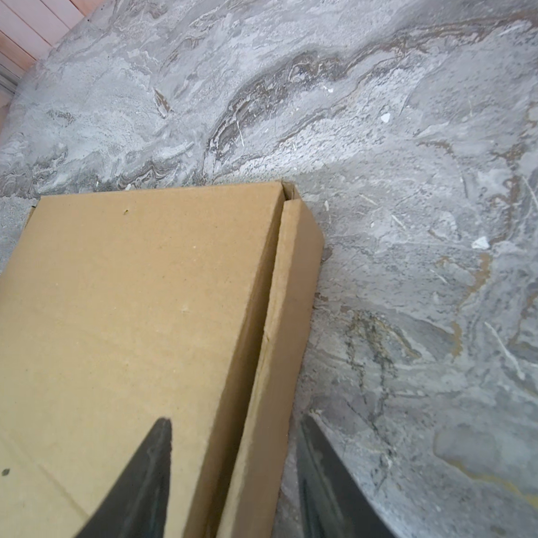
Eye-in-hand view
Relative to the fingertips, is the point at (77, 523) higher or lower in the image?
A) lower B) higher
A)
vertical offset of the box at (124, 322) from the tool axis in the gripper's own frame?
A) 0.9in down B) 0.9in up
A)
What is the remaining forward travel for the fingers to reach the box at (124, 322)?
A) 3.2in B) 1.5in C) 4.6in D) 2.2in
A)
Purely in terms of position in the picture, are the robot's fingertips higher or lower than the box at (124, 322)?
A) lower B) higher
A)
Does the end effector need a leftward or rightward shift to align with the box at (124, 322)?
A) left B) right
A)
